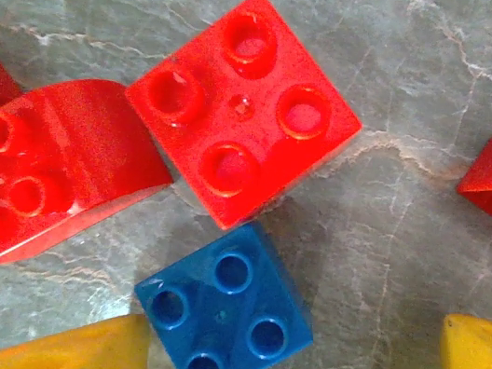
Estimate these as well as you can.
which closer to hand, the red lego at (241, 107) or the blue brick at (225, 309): The blue brick
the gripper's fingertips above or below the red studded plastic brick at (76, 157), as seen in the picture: Below
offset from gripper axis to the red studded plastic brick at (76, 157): 52 mm to the left / 43 mm up
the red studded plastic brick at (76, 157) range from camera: 85 mm
